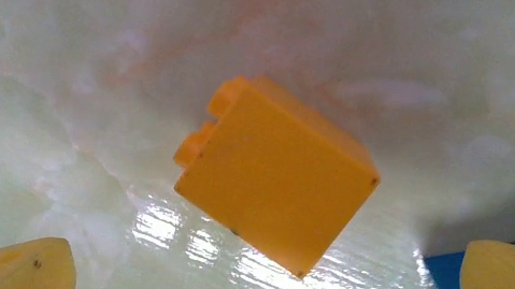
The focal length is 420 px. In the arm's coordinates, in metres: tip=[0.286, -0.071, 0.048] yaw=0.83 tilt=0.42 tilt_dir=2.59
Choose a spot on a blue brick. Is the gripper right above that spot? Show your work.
Blue brick: at (444, 286)
Spot straight below the gripper: (268, 225)
Offset right in the image ≈ 0.049 m
Offset up in the image ≈ -0.023 m
Image right, in the arm's axes = (cos(yaw), sin(yaw)) = (cos(0.83), sin(0.83)) = (0.675, 0.738)
Image up, in the arm's axes = (-sin(yaw), cos(yaw)) = (-0.738, 0.675)
Move = offset right * image right + offset up * image up = 0.049 * (0.675, 0.738) + (-0.023) * (-0.738, 0.675) = (0.050, 0.021) m
Target = tip + move = (0.286, -0.071) + (0.050, 0.021) = (0.336, -0.050) m
Length of the move = sqrt(0.050^2 + 0.021^2) = 0.054 m
Lined up (within 0.02 m)? 0.054 >= 0.02, so no
